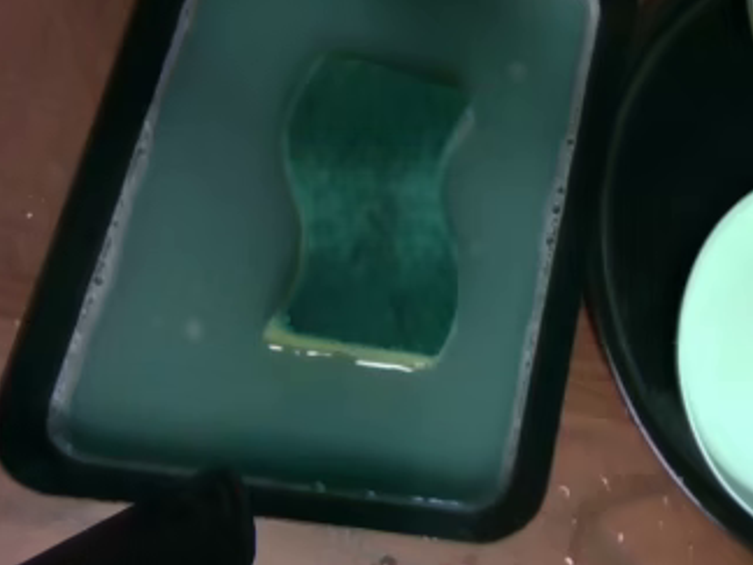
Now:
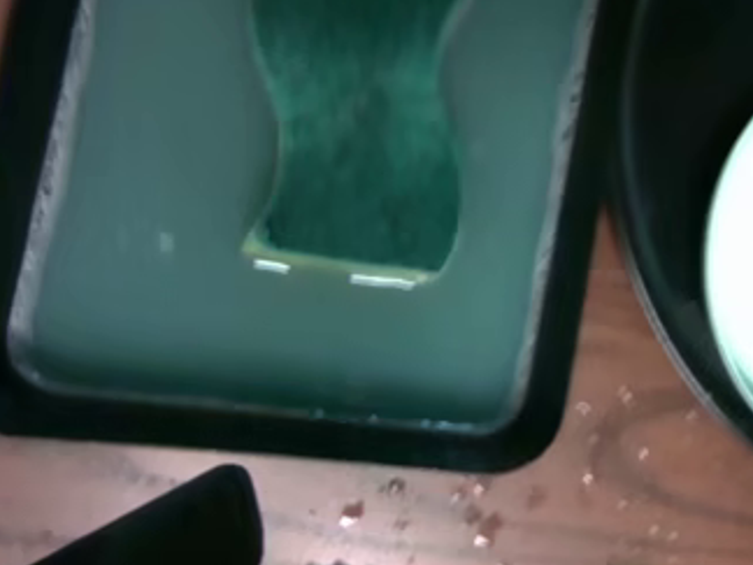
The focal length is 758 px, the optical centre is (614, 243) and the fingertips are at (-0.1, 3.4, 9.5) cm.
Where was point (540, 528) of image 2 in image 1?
out of view
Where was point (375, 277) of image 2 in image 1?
[377, 363]
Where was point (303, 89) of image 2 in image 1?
[324, 197]
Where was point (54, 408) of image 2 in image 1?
[85, 471]
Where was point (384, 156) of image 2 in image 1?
[393, 255]
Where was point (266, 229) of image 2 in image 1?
[286, 316]
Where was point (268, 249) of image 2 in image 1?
[287, 334]
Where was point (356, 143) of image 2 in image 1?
[369, 243]
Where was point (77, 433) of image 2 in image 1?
[106, 494]
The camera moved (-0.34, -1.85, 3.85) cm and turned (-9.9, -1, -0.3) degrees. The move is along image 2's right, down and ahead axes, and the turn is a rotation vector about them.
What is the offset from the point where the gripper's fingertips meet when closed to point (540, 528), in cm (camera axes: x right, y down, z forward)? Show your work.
In image 1: out of view, so can't triangulate
Depth by eye: about 31.7 cm
Right of the camera = (x - centre x) * depth / focal length = (540 - 614) * 31.7 / 758 = -3.1 cm
Down from the camera = (y - centre y) * depth / focal length = (528 - 243) * 31.7 / 758 = 11.9 cm
From the fingertips = (right, down, depth) - fingertips = (-3.1, 11.9, 31.7) - (-0.1, 3.4, 9.5) = (-3.0, 8.5, 22.2) cm
Would the fingertips close on that exact spot? no
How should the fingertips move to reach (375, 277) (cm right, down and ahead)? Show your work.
In image 1: (377, 363)
Lens distortion: small
Corrected for the turn = (377, 363) rotated by (9.9, 1, 0.3) degrees = (394, 230)
Disparity in y = 230 - 277 = -47 px
Pixels from centre = 230 - 243 = -13 px
Depth = (focal length * move down - pixels from centre * move ahead) / disparity = (758 * (-1.85) - (-13) * 3.85) / (-47) = (-1402.3 - (-50.05)) / (-47) = -1352.25 / (-47) = 28.8 cm
Right of the camera = (x - centre x) * depth / focal length = (375 - 614) * 28.8 / 758 = -9.1 cm
Down from the camera = (y - centre y) * depth / focal length = (277 - 243) * 28.8 / 758 = 1.3 cm
From the fingertips = (right, down, depth) - fingertips = (-9.1, 1.3, 28.8) - (-0.1, 3.4, 9.5) = (-9.0, -2.1, 19.3) cm
Would the fingertips close on that exact spot? no
